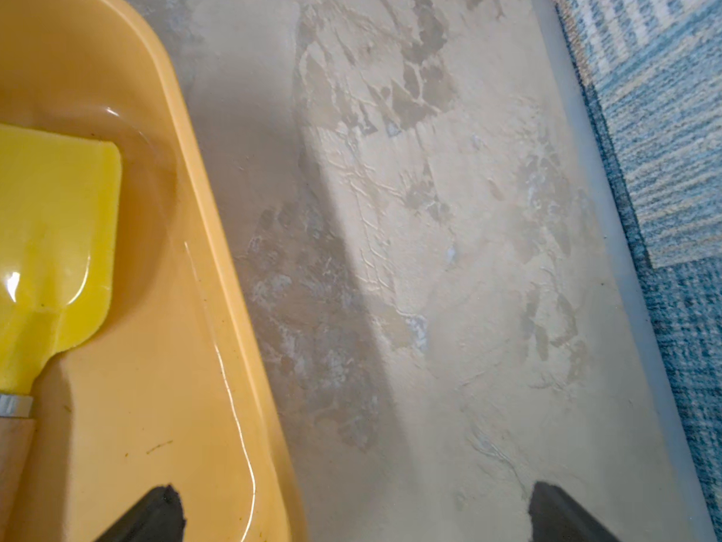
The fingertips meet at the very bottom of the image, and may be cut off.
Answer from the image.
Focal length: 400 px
- gripper-frame up/down to the shovel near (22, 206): 43 millimetres up
- depth to the shovel: 162 millimetres
- sideways move to the shovel: 137 millimetres left
